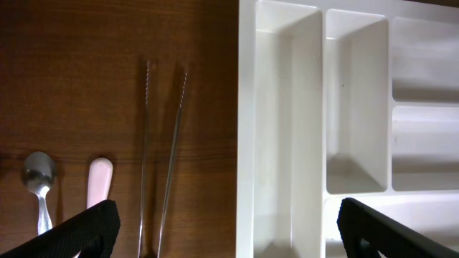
- Zoomed in at the bottom of this image and scrolling up, which of the thin metal utensil located at x=179, y=111 or the spoon located at x=39, y=172 comes into view first?
- the spoon
- If you trim the photo inward from its left edge, which gets cut off first, the spoon located at x=39, y=172 or the thin metal utensil located at x=179, y=111?
- the spoon
- Looking through the back of a transparency of this image, is the spoon located at x=39, y=172 on the left or right of the thin metal utensil located at x=179, y=111?
- right
